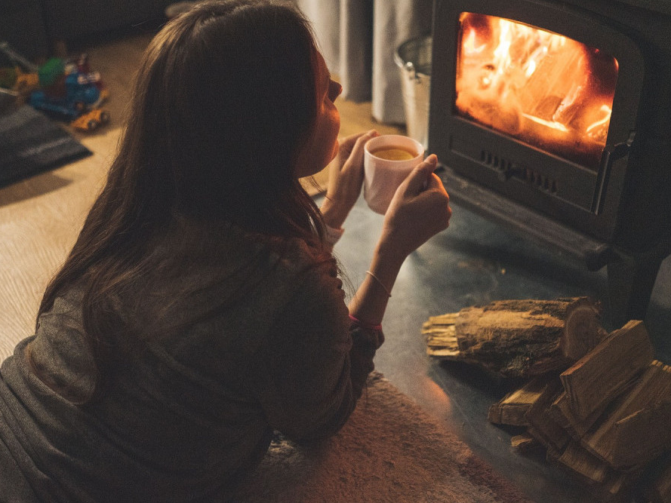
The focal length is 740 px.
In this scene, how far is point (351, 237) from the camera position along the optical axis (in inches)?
71.7

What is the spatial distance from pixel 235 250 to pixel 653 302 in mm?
1121

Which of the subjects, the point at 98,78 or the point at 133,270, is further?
the point at 98,78

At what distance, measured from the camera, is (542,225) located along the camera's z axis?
1547mm

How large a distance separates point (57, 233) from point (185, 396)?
1.20m

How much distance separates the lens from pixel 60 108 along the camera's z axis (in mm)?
2493

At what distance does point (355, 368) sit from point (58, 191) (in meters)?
1.33

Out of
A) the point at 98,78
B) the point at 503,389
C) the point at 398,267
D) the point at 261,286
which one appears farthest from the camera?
the point at 98,78

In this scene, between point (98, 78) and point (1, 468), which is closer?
point (1, 468)

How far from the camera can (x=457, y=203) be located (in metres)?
1.70

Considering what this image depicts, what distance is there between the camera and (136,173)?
867mm

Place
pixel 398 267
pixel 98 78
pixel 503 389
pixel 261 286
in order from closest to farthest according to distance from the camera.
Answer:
pixel 261 286, pixel 398 267, pixel 503 389, pixel 98 78

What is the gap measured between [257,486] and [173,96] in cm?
71

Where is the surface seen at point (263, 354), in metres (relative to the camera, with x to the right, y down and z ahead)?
(-0.08, 0.12, 0.86)

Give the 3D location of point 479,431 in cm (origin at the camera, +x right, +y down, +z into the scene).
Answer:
(26, 32, 132)

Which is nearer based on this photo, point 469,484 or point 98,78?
point 469,484

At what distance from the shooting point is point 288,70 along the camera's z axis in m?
0.80

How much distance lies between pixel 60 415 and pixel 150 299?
0.63 feet

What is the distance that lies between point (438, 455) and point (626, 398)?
0.34m

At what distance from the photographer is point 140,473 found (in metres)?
0.89

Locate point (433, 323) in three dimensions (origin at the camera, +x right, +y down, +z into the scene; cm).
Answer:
(20, 15, 152)

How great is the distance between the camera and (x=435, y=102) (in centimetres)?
168

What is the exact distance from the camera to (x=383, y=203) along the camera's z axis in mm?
1227
